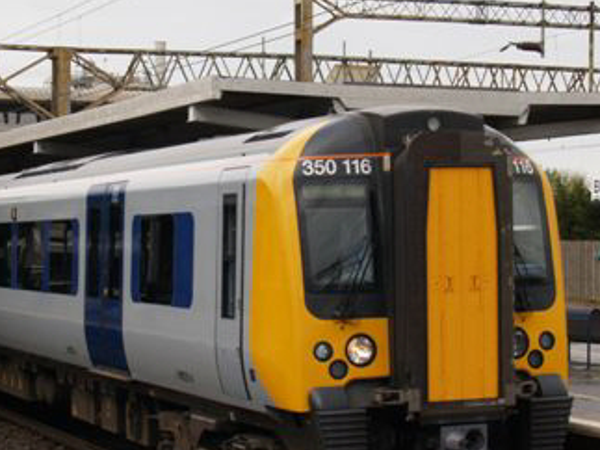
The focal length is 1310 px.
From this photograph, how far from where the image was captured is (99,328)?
1262 centimetres

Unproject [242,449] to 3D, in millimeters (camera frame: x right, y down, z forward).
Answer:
(-447, 1744, 10121)

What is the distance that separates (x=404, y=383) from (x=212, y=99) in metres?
5.38

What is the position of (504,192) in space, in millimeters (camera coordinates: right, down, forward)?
(1468, -231, 9568)

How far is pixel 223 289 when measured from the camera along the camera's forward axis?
10.0 metres

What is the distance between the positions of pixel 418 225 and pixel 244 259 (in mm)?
1338

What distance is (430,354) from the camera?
30.3 feet

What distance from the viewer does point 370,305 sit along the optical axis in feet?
30.5

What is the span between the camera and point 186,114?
47.8ft

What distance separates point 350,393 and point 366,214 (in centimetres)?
129

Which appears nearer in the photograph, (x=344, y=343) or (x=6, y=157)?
(x=344, y=343)

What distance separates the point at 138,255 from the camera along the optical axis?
11.7 meters

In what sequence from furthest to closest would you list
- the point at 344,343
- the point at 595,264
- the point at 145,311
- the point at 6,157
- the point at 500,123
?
the point at 595,264 → the point at 6,157 → the point at 500,123 → the point at 145,311 → the point at 344,343

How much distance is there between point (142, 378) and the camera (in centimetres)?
1184

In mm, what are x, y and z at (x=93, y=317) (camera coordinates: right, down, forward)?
(-2028, 903, 12757)

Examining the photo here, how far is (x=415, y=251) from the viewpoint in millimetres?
9229

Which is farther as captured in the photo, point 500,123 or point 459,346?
point 500,123

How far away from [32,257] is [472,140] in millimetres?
6774

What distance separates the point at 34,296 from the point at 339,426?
650 cm

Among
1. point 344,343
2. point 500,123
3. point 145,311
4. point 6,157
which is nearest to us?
point 344,343

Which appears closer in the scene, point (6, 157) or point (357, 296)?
point (357, 296)

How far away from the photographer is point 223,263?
10.1m

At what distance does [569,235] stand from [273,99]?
33.9 metres
